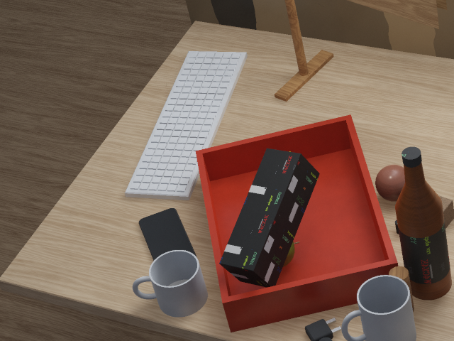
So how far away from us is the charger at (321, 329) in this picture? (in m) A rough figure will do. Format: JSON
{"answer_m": 2.4}
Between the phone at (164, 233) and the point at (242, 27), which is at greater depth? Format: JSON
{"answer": "point at (242, 27)"}
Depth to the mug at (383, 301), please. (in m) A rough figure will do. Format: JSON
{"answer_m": 2.3}
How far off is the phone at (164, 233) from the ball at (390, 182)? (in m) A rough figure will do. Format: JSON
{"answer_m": 0.4}
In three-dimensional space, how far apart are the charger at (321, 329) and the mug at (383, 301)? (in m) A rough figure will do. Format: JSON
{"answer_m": 0.1}
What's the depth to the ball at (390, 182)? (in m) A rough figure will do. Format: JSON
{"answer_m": 2.5}
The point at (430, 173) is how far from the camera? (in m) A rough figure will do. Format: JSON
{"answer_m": 2.6}
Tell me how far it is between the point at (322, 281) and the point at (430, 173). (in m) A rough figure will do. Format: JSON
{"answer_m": 0.4}
